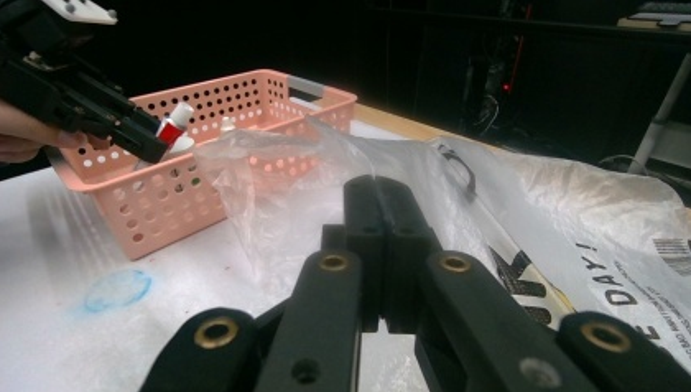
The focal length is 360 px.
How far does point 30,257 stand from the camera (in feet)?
1.04

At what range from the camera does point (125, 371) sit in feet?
0.74

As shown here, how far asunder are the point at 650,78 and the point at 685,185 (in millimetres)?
427

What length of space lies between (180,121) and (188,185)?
5.6cm

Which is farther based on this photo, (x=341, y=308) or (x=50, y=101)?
(x=50, y=101)

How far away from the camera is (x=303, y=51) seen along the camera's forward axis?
4.270ft

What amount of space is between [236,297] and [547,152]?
1.94 metres

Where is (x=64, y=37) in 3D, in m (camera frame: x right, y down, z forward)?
(-0.201, -0.114, 0.253)

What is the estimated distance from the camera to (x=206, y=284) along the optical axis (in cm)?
28.8

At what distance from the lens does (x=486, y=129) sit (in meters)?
1.95

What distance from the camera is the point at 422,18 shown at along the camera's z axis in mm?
1182

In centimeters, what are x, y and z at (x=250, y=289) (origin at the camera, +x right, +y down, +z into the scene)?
(-7.5, 7.3, 28.2)

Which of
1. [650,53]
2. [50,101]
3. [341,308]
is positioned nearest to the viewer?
[341,308]

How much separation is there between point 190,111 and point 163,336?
18.4cm

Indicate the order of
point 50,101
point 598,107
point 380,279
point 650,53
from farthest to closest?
1. point 598,107
2. point 650,53
3. point 50,101
4. point 380,279

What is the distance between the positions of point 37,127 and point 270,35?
1.05 metres

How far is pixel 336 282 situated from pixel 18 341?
0.30 metres

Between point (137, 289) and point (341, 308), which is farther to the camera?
point (137, 289)

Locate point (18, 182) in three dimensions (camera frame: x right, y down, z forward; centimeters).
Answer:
(-39.6, -1.7, 43.0)

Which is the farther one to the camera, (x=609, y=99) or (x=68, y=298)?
(x=609, y=99)

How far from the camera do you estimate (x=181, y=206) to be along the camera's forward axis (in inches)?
12.56

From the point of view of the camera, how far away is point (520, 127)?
6.456 ft

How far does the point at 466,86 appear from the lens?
1769 millimetres
